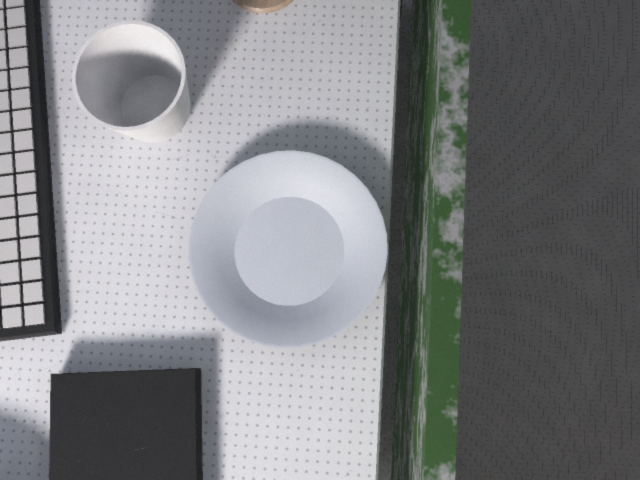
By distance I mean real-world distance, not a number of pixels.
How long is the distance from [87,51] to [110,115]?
0.199 feet

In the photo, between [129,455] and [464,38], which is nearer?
[464,38]

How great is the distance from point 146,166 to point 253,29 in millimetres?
155

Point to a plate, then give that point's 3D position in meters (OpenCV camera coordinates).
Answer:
[287, 249], at (-0.028, 0.008, 0.729)

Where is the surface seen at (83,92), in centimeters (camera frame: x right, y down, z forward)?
(-18.9, -11.8, 69.0)

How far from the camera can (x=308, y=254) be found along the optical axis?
72.7cm

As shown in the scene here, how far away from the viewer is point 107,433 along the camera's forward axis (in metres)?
0.695

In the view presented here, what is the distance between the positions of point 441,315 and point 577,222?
35.82 inches

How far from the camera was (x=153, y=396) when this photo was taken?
0.697m

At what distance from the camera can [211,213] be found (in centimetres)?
72.5

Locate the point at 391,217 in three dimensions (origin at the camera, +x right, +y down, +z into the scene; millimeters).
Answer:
(119, -37, 1432)

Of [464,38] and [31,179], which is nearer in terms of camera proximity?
[464,38]

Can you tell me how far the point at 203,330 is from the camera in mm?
727

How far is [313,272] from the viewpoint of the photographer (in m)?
0.725

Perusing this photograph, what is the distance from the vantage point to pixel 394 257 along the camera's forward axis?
1.421 m

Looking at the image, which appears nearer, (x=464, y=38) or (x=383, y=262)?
(x=464, y=38)

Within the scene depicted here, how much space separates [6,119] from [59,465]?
0.979 ft

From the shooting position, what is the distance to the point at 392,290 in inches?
55.60
